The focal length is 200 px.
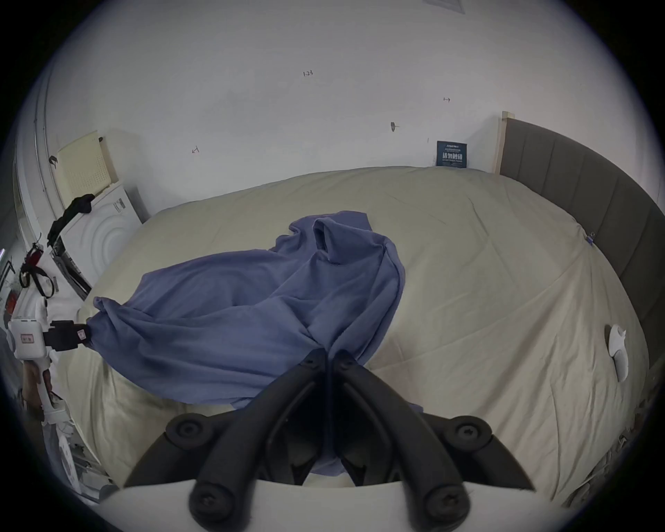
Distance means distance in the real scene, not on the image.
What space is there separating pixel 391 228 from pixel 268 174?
740 millimetres

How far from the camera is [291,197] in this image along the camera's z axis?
61.1 centimetres

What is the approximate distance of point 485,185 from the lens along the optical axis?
1.786 feet

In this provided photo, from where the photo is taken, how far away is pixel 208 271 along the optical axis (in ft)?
1.016

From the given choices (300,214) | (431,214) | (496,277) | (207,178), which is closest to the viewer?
(496,277)

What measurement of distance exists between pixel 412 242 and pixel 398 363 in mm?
233

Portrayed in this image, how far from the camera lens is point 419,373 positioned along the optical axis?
0.193 meters

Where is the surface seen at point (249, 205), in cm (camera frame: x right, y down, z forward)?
(-28.7, -21.0, 62.1)

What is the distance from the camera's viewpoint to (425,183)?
0.587 metres

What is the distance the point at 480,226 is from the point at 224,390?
0.559 meters

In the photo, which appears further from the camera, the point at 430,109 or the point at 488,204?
the point at 430,109

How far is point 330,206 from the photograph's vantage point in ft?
1.698

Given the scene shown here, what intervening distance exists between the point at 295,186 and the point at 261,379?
662 mm

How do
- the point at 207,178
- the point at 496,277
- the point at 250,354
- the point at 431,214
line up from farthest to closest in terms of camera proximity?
the point at 207,178 → the point at 431,214 → the point at 496,277 → the point at 250,354

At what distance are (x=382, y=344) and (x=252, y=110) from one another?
0.994 metres

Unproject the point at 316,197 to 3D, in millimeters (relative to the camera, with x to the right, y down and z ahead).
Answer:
(-51, -209, 575)

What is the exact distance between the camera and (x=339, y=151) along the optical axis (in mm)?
799

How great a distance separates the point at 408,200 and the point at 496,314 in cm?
37.2

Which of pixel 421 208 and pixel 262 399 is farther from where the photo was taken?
pixel 421 208

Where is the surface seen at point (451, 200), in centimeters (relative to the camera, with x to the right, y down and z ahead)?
(33.6, -18.6, 47.2)

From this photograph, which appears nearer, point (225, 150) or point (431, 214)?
point (431, 214)

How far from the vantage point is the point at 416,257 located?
329 millimetres

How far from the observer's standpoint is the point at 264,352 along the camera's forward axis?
7.54 inches
